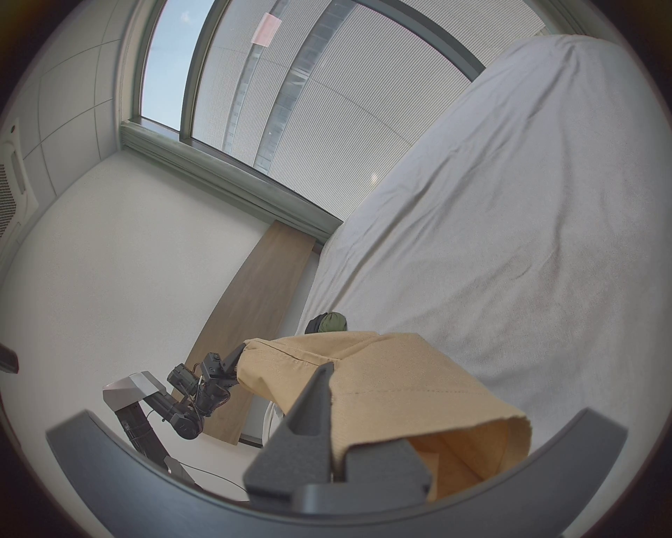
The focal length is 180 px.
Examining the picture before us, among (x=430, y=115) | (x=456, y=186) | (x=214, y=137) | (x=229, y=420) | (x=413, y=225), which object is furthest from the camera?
(x=214, y=137)

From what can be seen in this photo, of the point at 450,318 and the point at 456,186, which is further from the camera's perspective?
the point at 456,186

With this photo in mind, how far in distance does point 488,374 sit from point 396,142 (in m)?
1.234

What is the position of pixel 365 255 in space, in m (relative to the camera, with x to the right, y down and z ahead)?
(0.112, -0.051, 0.675)

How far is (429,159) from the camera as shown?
1.903ft

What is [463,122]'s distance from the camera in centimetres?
45.1

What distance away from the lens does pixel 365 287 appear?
22.61 inches

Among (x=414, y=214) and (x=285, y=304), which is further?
(x=285, y=304)

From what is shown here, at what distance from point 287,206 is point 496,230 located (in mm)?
1298

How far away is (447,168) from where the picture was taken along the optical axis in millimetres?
447

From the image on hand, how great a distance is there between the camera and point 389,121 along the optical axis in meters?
0.878

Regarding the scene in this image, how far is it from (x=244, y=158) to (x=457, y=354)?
1695 mm

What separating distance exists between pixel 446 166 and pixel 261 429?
136.5 centimetres

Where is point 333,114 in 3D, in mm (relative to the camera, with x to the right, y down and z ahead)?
(-11, -959, 916)

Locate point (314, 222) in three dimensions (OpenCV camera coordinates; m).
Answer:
(-0.164, -0.365, 1.389)

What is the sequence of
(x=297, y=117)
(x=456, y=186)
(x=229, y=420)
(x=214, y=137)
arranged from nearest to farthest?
(x=456, y=186) → (x=229, y=420) → (x=297, y=117) → (x=214, y=137)

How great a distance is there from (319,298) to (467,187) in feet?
2.537

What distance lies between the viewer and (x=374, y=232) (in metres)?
0.727

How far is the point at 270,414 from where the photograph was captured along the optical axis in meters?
0.680

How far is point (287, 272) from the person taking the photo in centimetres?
125.0

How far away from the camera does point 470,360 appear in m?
0.198

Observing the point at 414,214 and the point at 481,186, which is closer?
the point at 481,186

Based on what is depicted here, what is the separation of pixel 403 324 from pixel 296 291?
0.993 meters
